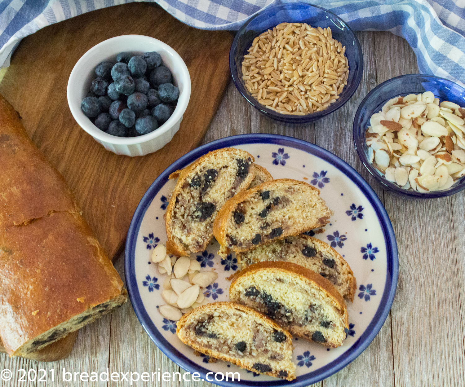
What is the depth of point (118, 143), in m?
0.628
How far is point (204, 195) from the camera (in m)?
0.633
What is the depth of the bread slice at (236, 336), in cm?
61.0
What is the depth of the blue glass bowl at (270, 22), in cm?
67.2
